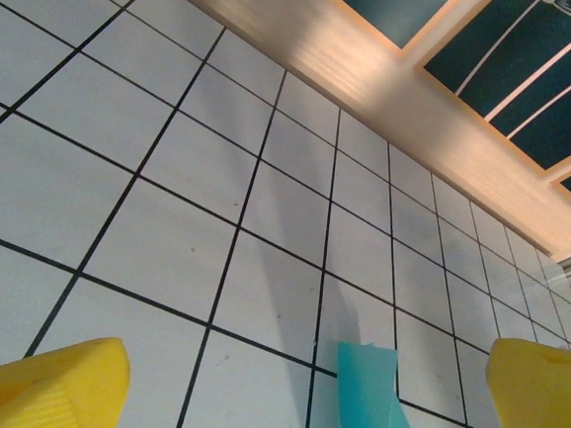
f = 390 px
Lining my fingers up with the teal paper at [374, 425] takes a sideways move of 5 centimetres right.
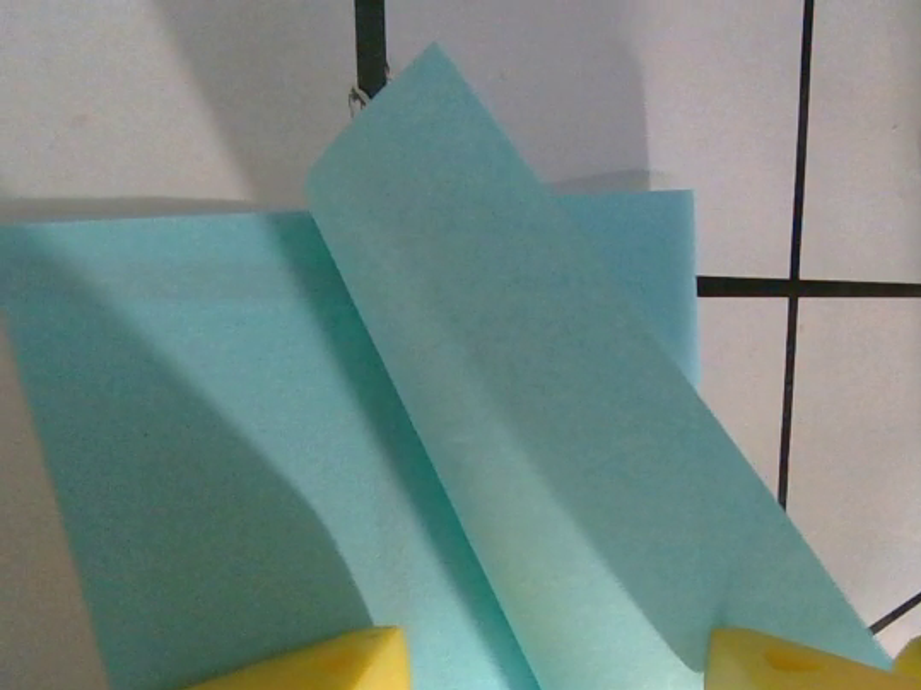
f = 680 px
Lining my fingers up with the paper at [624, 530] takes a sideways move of 1 centimetre right.
